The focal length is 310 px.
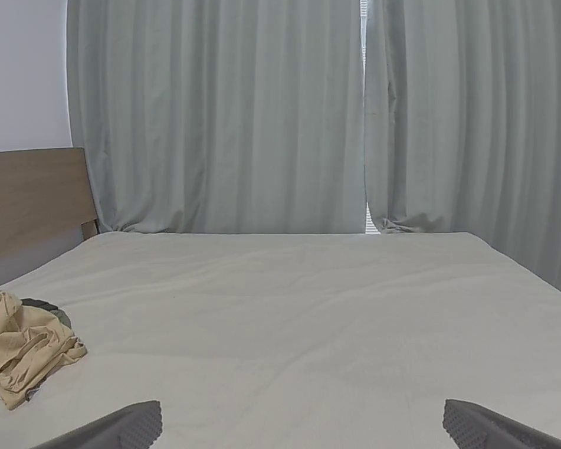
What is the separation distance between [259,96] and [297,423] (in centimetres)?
130.2

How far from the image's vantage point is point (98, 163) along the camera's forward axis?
1.51 m

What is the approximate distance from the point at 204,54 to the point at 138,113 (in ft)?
1.44

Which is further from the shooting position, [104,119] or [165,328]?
[104,119]

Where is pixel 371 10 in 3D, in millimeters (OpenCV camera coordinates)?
(396, -977, 1200)

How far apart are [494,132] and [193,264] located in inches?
57.87

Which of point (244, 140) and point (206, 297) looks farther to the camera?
point (244, 140)

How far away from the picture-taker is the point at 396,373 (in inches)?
18.56

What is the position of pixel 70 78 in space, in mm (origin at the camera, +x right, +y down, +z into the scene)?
(-1121, -793, 1383)

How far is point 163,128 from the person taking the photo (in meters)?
1.46

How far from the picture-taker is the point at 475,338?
21.34 inches

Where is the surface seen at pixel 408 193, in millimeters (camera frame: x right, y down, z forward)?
(595, -150, 1357)

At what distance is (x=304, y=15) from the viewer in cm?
124.5

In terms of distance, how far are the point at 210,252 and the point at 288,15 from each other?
3.644 feet

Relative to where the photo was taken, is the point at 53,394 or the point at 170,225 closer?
the point at 53,394

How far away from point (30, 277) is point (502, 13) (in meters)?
2.35

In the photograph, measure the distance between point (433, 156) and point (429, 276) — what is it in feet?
2.23

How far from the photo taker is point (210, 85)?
1.39m

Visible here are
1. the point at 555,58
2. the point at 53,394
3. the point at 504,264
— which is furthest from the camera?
the point at 555,58

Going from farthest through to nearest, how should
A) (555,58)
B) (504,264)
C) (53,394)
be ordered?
(555,58) → (504,264) → (53,394)

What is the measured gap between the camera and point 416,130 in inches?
50.28

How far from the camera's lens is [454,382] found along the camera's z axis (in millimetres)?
426

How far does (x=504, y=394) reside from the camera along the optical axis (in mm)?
376
